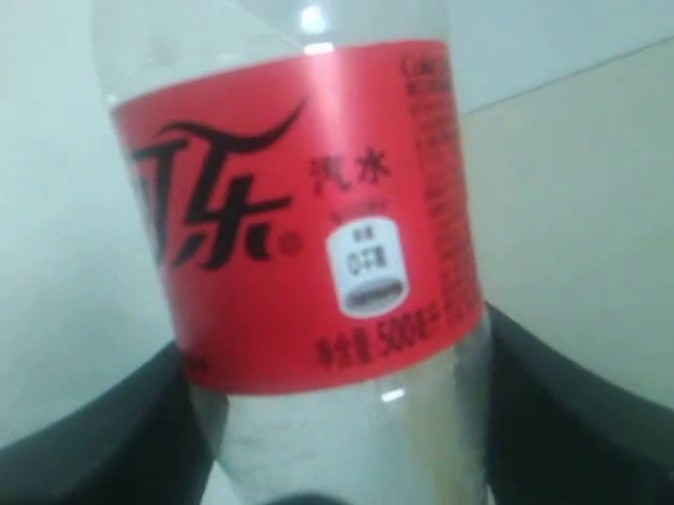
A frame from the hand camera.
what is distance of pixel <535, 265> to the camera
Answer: 0.527 m
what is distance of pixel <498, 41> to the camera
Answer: 0.512 m
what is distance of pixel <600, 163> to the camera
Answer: 0.508 m
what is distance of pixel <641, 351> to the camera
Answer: 0.429 m
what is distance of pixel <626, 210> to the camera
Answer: 0.475 m
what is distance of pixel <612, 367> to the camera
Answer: 0.442 m
